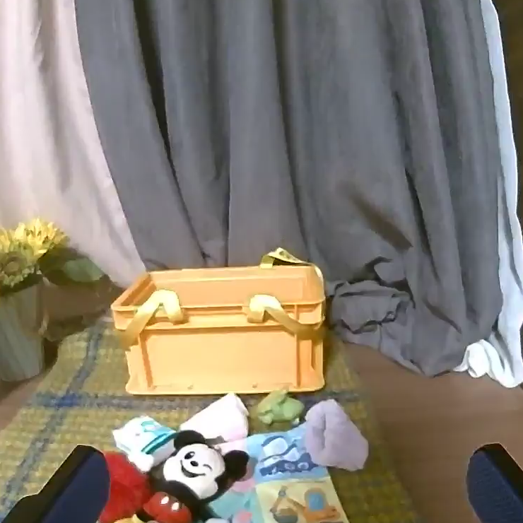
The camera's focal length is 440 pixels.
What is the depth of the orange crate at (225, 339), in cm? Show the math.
True size: about 28.9 cm
Opposite edges: (113, 326), (326, 320)
Size in the image = sqrt((326 - 113)^2 + (326 - 320)^2) = 213 px
Distance from the camera = focal length * true size / size in the image = 440 * 28.9 / 213 = 59.7 cm
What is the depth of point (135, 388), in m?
0.606
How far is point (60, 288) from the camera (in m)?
0.787
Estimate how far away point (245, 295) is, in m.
0.731
